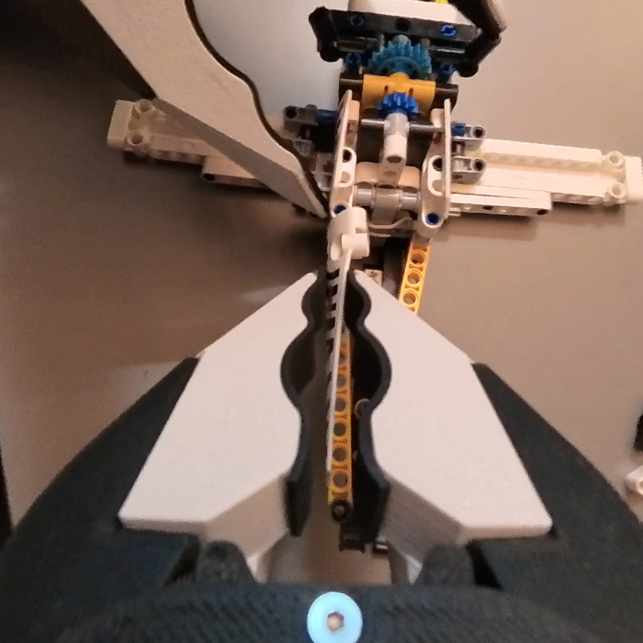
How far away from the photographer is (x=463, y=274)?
0.200m

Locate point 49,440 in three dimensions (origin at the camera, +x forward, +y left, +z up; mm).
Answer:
(194, 114, -50)

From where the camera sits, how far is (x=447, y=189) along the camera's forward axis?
0.144 metres

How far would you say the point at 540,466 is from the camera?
7.1 cm

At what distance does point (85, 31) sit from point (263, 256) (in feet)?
0.344

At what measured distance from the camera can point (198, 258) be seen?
200 millimetres

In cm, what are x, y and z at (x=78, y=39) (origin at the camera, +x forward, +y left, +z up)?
(11.0, 5.9, 6.9)

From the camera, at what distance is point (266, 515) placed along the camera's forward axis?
2.75 inches

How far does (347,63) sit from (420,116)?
0.102 ft

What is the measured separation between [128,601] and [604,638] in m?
0.057

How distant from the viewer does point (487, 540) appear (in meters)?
0.062

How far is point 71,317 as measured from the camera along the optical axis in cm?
19.8

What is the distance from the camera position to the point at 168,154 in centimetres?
19.7

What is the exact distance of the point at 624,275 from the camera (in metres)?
0.199

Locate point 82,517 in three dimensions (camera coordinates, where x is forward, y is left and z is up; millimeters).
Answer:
(66, 34, -28)
